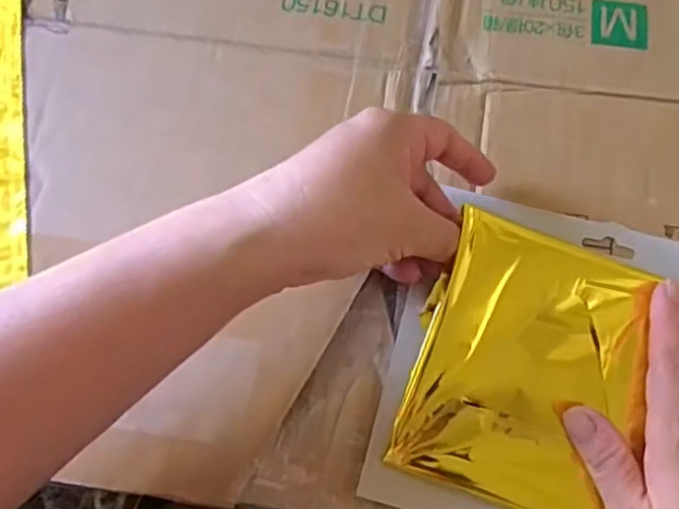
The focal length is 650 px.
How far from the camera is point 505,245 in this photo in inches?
12.21

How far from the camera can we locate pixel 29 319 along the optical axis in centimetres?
23.7

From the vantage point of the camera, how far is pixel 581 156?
347mm

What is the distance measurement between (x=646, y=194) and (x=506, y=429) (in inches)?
5.86

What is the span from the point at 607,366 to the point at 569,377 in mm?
20

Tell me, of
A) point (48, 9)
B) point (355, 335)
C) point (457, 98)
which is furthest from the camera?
point (48, 9)

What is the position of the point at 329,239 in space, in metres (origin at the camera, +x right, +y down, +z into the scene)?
(-0.003, -0.006, 0.252)

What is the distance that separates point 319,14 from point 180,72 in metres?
0.090

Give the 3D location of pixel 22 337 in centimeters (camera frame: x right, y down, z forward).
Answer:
(-10.7, 2.8, 23.5)

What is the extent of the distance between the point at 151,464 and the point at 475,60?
27.7 cm

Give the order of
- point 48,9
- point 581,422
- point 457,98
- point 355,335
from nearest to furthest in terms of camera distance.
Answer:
point 581,422, point 355,335, point 457,98, point 48,9

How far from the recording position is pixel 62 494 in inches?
33.62

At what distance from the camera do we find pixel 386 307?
1.100 feet

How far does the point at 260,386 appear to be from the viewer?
32.9 cm

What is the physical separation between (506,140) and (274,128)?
13.0 cm

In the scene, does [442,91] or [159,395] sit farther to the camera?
[442,91]

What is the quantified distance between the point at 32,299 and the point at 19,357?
2.0cm

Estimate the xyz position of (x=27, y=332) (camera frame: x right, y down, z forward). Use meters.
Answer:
(-0.106, 0.027, 0.236)

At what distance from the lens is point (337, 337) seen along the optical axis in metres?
0.332

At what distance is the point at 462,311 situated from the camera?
12.17 inches

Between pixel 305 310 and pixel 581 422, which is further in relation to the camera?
pixel 305 310

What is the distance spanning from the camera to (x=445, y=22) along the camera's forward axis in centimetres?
38.2

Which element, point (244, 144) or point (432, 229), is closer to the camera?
point (432, 229)
